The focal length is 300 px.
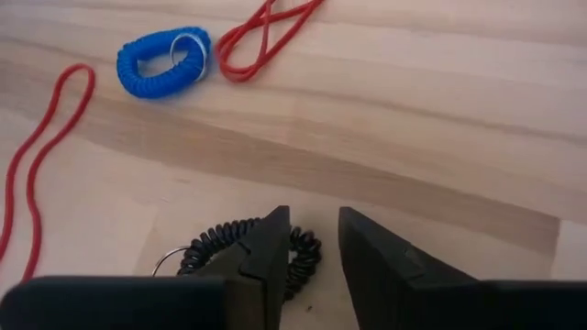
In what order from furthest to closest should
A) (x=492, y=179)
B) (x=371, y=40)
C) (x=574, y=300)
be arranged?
(x=371, y=40), (x=492, y=179), (x=574, y=300)

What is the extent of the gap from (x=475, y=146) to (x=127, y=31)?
0.678 ft

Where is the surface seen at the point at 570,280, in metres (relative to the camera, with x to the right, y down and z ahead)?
(0.085, 0.034, 0.090)

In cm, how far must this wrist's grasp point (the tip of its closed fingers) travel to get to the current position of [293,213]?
1.7

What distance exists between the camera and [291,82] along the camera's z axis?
0.140 m

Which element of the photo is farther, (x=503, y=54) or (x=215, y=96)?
(x=215, y=96)

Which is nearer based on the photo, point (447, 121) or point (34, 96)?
point (447, 121)

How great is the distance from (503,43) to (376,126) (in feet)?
0.189

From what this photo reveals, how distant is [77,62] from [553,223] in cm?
26.4

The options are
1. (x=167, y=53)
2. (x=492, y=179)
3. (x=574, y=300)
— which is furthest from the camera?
(x=167, y=53)

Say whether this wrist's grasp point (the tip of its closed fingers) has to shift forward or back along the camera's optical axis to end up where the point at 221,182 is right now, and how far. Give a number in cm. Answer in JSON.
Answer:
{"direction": "forward", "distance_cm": 2.8}

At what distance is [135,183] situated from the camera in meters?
0.154

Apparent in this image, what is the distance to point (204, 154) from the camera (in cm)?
14.5

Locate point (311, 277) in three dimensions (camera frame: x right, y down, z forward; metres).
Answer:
(0.008, 0.042, 0.114)

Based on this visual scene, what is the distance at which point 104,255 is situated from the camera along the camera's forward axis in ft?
0.485

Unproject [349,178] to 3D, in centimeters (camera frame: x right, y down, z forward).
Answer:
(2.3, 0.5, 11.9)

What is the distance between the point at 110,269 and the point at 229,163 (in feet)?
0.260

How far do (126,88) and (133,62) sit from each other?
17 mm

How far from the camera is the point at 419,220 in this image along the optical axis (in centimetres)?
10.7

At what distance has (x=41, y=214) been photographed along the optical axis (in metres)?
0.169

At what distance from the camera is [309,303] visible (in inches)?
4.39

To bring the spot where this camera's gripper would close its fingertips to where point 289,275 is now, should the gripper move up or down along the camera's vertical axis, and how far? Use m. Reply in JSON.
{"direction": "down", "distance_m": 0.022}

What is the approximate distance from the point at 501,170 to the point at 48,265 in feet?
0.711

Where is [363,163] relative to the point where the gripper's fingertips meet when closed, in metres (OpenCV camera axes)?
(0.018, -0.020, 0.010)

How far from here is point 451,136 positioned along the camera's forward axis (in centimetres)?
11.2

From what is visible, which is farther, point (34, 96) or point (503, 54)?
point (34, 96)

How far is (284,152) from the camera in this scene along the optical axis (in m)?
0.131
